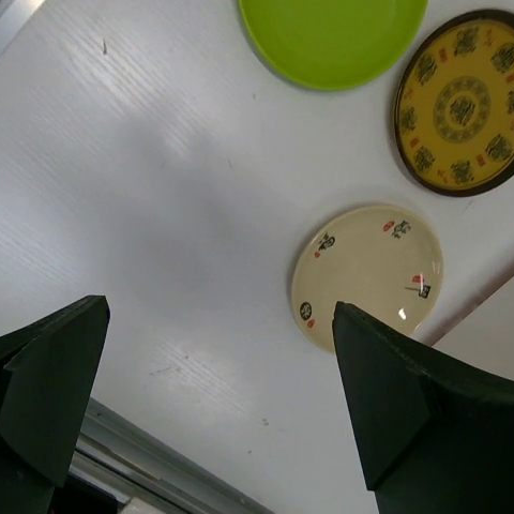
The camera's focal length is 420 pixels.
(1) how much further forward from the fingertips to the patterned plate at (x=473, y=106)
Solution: 256mm
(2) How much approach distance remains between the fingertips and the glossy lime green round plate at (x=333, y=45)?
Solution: 257mm
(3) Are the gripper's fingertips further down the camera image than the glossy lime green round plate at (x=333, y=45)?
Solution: yes
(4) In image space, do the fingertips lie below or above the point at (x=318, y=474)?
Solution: above
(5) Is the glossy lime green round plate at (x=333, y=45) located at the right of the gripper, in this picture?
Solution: yes
